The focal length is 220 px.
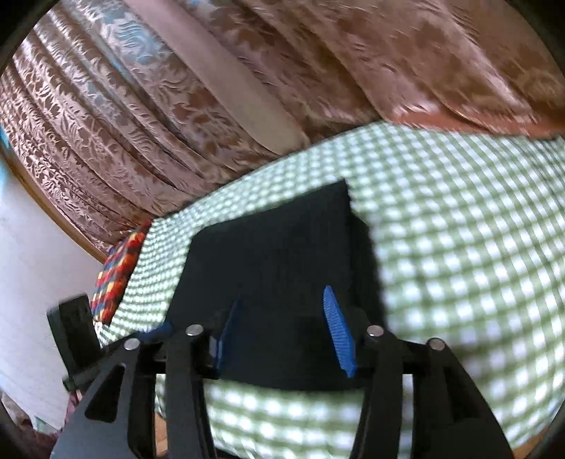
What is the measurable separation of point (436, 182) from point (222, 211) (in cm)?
44.3

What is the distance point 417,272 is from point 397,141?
259 mm

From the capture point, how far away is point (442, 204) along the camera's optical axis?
0.220 metres

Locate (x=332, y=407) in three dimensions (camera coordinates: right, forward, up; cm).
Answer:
(4.6, 14.8, -15.6)

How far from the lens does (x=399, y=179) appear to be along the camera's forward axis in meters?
0.281

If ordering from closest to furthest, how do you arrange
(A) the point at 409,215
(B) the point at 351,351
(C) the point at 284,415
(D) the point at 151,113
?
(B) the point at 351,351
(C) the point at 284,415
(A) the point at 409,215
(D) the point at 151,113

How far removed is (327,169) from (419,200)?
0.607ft

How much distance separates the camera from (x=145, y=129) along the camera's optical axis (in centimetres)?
41.9

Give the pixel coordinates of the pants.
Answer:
[278,254]

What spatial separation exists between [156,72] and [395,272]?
0.551m

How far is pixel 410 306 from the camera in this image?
0.174m

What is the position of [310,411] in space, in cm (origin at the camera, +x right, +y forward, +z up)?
(2.8, 15.4, -16.5)

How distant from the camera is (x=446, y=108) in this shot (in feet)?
0.831

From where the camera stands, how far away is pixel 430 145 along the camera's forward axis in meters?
0.282

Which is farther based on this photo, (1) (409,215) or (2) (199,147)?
(2) (199,147)

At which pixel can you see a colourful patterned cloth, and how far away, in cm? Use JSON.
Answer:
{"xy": [117, 268], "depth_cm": 62.2}

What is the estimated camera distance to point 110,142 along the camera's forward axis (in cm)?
43.2

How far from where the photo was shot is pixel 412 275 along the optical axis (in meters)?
0.192

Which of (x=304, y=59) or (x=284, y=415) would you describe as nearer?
(x=284, y=415)
